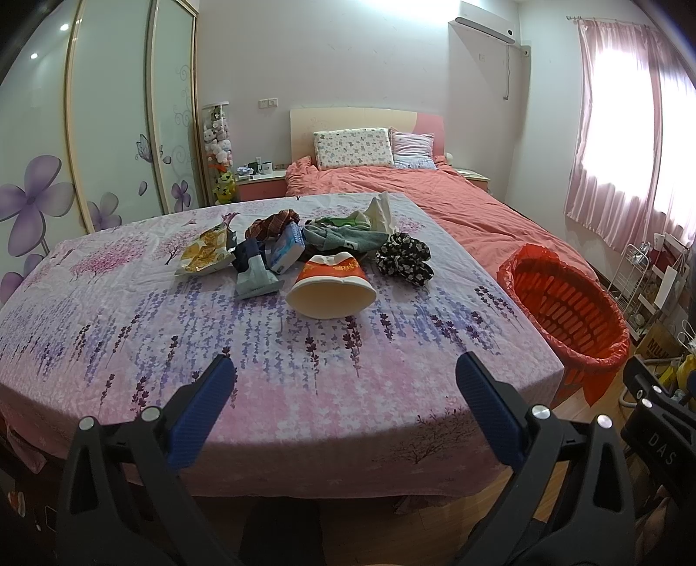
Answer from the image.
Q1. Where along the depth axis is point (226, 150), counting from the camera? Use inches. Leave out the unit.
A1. 76.0

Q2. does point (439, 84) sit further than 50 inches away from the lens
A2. yes

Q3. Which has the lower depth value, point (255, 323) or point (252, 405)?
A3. point (252, 405)

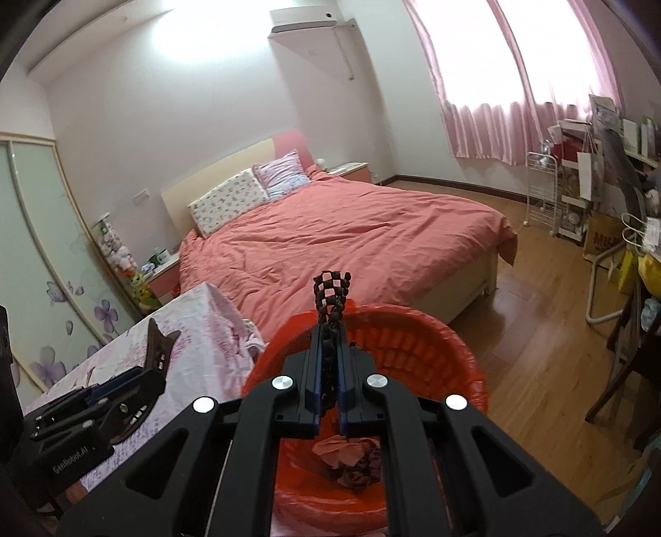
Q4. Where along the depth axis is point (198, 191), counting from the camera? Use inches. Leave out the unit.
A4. 78.4

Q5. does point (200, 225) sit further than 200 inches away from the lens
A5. no

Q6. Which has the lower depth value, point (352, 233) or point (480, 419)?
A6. point (480, 419)

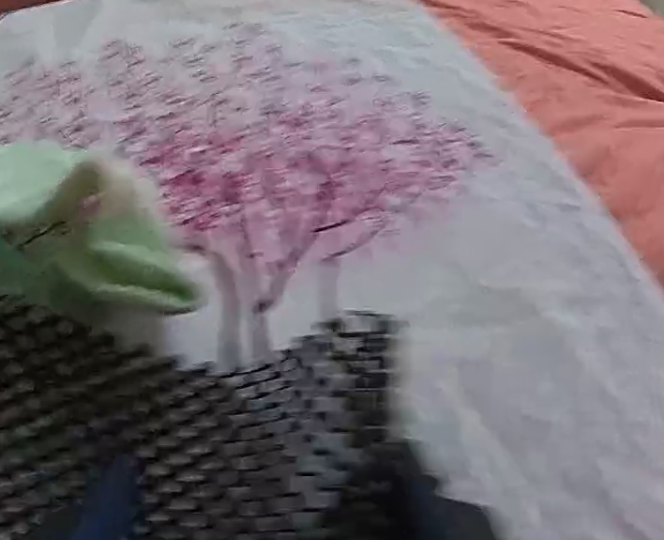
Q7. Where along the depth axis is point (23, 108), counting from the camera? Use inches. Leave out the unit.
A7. 8.8

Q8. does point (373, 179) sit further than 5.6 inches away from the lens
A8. yes

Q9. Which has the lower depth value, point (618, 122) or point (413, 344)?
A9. point (413, 344)

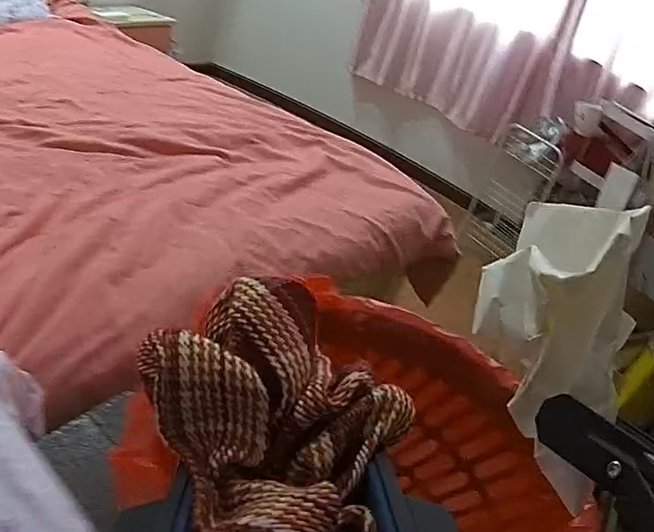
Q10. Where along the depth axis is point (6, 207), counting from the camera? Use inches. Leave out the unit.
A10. 29.6

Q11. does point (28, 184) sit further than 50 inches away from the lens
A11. no

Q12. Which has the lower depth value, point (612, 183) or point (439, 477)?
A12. point (439, 477)

